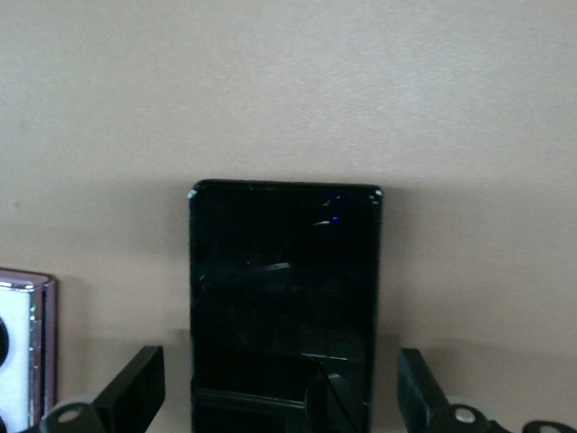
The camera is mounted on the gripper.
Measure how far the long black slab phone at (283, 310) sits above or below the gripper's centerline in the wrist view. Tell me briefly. Estimate: 2.6 centimetres up.
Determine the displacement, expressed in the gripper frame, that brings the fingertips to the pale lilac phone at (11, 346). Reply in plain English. Should be 10.5 centimetres to the left, 0.9 centimetres up and 1.0 centimetres back.
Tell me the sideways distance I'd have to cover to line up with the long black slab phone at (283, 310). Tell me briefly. Best guess: 0.2 centimetres to the right.
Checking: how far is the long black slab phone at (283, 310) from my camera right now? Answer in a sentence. I'd say 14.6 centimetres.
